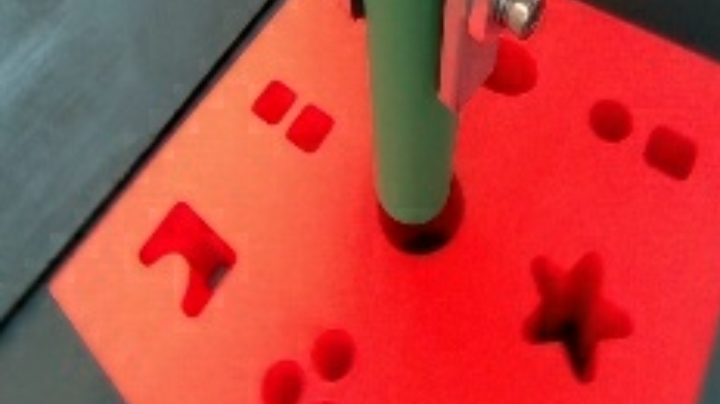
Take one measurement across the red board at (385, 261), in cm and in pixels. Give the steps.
Physical size ≈ 23.9 cm
Endpoints: (124, 194), (710, 344)
Apparent size = √((710 - 124)² + (344 - 194)²) = 605 px
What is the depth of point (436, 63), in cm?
13.5
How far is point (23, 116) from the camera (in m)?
0.268
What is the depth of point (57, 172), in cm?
27.2
